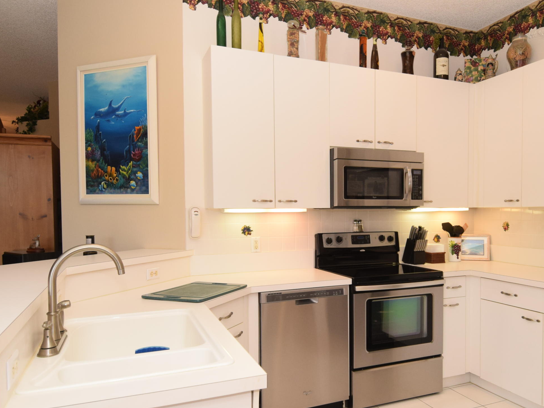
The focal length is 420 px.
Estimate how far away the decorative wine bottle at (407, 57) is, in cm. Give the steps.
Opposite edges: (408, 45), (407, 73)
Physical span ≈ 23.4 cm
Span in the image = sqrt((408 - 407)^2 + (73 - 45)^2) = 28 px
Depth = focal length * physical span / span in the image = 420 * 23.4 / 28 = 351.0 cm
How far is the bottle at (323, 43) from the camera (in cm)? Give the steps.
Opposite edges: (322, 26), (321, 61)
Physical span ≈ 26.0 cm
Span in the image = sqrt((322 - 321)^2 + (61 - 26)^2) = 35 px
Depth = focal length * physical span / span in the image = 420 * 26.0 / 35 = 312.0 cm
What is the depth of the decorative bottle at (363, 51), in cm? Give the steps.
Opposite edges: (363, 35), (362, 67)
Physical span ≈ 24.8 cm
Span in the image = sqrt((363 - 362)^2 + (67 - 35)^2) = 32 px
Depth = focal length * physical span / span in the image = 420 * 24.8 / 32 = 325.5 cm
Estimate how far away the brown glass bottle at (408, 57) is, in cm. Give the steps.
Opposite edges: (408, 45), (407, 73)
Physical span ≈ 23.3 cm
Span in the image = sqrt((408 - 407)^2 + (73 - 45)^2) = 28 px
Depth = focal length * physical span / span in the image = 420 * 23.3 / 28 = 349.5 cm
